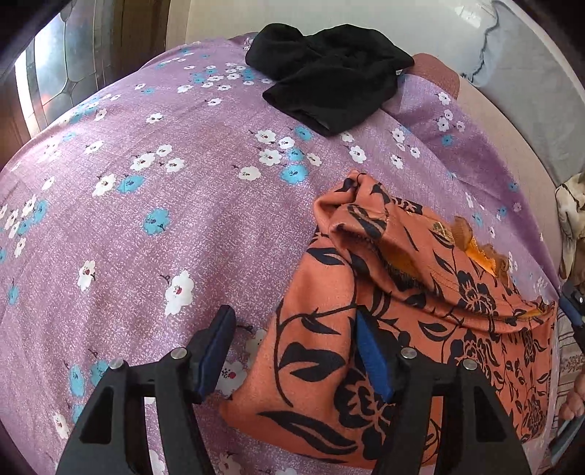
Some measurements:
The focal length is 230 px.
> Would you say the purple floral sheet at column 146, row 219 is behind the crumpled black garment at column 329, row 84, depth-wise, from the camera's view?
No
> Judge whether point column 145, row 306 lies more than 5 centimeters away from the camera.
Yes
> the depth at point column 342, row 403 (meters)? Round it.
0.09 meters.
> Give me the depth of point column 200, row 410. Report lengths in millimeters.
The camera is 90 millimeters from point column 200, row 410.
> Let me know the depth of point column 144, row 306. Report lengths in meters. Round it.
The camera is 0.11 meters from point column 144, row 306.
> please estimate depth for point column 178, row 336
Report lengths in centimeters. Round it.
Point column 178, row 336 sits about 10 centimeters away.
